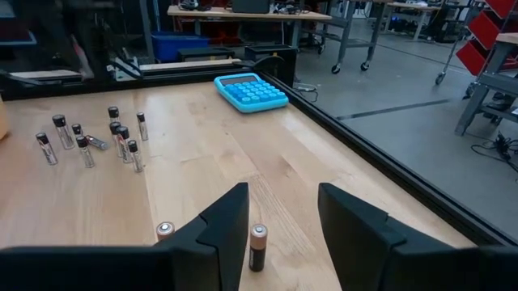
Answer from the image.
### Does the silver-and-black cylindrical battery near (42,137) fail to be nearer the camera than the small battery near (166,226)?
Yes.

### If the robot pushed the silver-and-black cylindrical battery near (42,137) sideways toward the small battery near (166,226), would it push to the left or right, as seen by the camera?
Right.

### Would a depth camera at this viewpoint give the small battery near (166,226) a greater depth reading than the silver-and-black cylindrical battery near (42,137)?
No.

### Would the NumPy slice img[:, :img.shape[1] // 2] include the small battery near (166,226)?
Yes.

